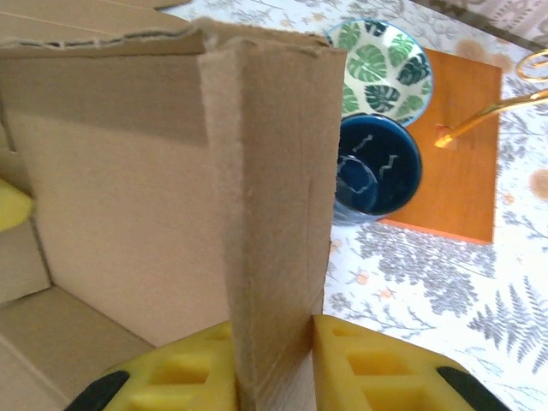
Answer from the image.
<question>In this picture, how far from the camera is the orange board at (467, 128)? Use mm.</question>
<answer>331 mm</answer>
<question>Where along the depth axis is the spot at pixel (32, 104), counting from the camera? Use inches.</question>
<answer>6.4 in</answer>
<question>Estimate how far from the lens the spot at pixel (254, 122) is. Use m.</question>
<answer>0.048 m</answer>
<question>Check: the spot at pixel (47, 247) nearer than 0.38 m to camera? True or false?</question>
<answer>true</answer>
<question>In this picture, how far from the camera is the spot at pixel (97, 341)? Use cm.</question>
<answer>18.3 cm</answer>
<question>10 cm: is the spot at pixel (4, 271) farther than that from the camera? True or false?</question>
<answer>true</answer>
